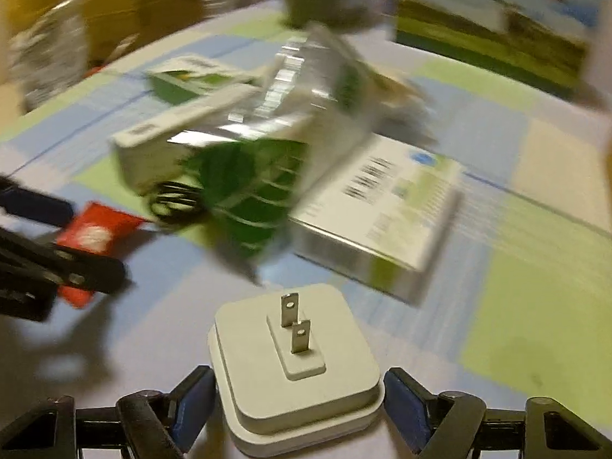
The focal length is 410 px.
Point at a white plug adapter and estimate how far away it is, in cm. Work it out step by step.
Position in the image: (299, 378)
Edges: (218, 388), (368, 347)
Apparent size = √((368 − 218)² + (388 − 347)²) = 156 px
Real size ≈ 5.2 cm
Distance = focal length × real size ÷ apparent size = 410 × 5.2 ÷ 156 = 13.7 cm
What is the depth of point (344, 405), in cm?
12.5
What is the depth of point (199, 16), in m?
1.209
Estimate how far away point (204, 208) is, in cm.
23.9
